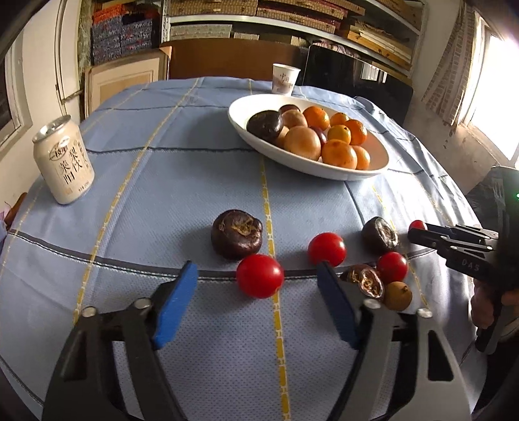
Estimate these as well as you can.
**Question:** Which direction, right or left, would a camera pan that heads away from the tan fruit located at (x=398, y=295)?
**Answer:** left

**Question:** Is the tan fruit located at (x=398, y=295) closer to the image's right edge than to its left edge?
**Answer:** yes

